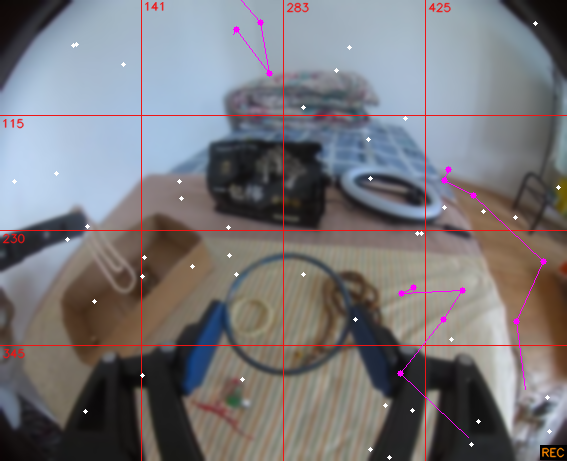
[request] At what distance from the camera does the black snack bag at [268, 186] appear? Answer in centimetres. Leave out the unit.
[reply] 38.6
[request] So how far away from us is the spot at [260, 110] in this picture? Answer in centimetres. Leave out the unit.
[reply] 96.4
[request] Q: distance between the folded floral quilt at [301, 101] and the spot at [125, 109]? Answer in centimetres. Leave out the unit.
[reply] 79.8
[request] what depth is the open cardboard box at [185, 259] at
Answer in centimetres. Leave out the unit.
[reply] 26.5
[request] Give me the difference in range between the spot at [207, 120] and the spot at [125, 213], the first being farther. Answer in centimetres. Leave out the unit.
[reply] 39.0
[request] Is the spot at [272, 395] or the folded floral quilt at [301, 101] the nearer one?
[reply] spot at [272, 395]
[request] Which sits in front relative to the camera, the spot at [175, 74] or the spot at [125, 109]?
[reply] spot at [125, 109]
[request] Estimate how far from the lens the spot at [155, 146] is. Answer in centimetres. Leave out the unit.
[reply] 64.2
